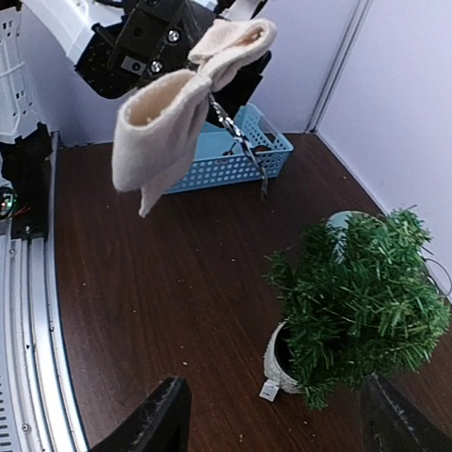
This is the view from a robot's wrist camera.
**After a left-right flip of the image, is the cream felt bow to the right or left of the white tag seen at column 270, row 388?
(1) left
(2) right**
2

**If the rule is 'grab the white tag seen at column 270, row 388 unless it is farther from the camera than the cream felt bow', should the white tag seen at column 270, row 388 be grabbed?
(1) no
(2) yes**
1

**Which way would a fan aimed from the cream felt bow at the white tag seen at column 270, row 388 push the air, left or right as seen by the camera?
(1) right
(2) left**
1

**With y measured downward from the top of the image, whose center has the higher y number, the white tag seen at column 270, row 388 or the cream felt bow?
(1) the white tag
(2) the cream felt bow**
1

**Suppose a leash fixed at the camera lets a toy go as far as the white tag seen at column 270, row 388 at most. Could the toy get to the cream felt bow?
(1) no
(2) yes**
2

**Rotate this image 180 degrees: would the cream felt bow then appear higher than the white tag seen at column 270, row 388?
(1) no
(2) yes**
1

